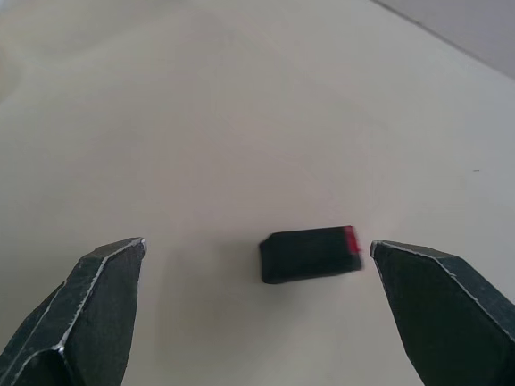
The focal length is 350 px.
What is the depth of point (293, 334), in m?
0.110
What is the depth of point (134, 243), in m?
0.093
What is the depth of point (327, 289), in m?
0.118
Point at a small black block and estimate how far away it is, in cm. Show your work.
Pixel: (320, 252)
Edges: (262, 260), (357, 246)
Size in the image = √((357 - 262)² + (260 - 246)²) = 96 px
True size ≈ 3.2 cm
Distance = focal length · true size / size in the image = 350 · 3.2 / 96 = 11.7 cm
